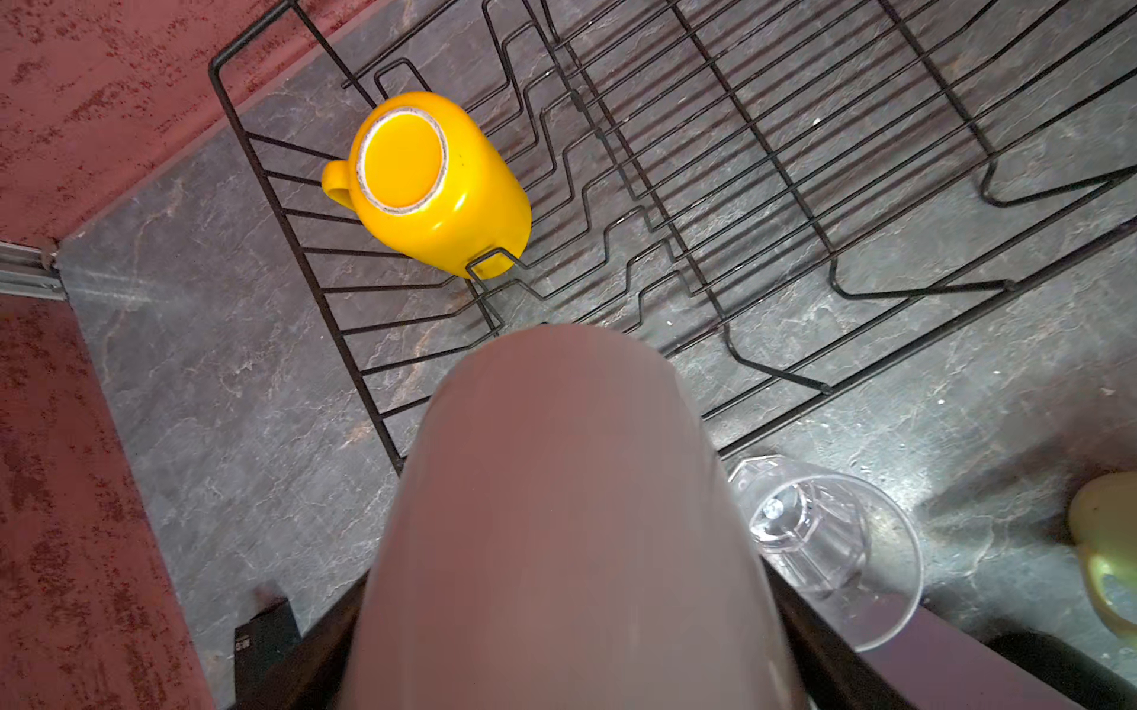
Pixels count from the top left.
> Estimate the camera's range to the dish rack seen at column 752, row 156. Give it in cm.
~29.5 cm
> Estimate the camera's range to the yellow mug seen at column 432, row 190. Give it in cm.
~19.9 cm
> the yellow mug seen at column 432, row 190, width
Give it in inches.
~2.9 in
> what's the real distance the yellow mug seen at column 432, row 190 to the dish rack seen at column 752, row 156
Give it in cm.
~23.5 cm
